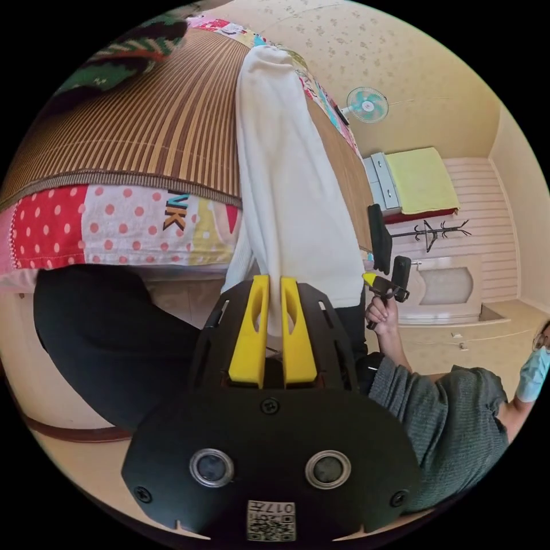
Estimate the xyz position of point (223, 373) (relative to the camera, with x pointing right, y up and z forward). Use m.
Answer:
(-0.022, -0.040, 0.061)

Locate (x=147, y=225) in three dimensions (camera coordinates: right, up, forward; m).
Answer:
(-0.126, 0.054, 0.123)

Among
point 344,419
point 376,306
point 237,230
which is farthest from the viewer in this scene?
point 376,306

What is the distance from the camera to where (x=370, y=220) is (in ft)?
2.857

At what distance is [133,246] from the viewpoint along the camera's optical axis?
0.397ft

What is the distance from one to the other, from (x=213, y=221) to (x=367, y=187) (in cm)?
129.3

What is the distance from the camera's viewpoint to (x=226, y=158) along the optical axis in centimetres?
17.6

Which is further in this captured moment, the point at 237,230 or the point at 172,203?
the point at 237,230

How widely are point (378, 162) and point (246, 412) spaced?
2.722 meters

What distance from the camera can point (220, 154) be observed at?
16.8 centimetres

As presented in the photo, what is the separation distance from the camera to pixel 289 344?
75 mm

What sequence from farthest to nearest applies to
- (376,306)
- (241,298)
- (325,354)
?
(376,306), (241,298), (325,354)

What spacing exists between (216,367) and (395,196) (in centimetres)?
248.0

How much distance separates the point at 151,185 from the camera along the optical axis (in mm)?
112

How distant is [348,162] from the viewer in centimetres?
70.9

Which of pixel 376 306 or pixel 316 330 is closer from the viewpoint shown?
pixel 316 330

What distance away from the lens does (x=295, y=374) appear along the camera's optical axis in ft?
0.205

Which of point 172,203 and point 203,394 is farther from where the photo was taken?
point 172,203

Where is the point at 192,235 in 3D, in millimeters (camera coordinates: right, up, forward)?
(-95, 51, 165)

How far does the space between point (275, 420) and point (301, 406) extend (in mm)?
10

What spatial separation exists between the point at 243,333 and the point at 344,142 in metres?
1.215

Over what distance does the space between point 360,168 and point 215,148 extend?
4.150 feet

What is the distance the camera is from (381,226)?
846mm
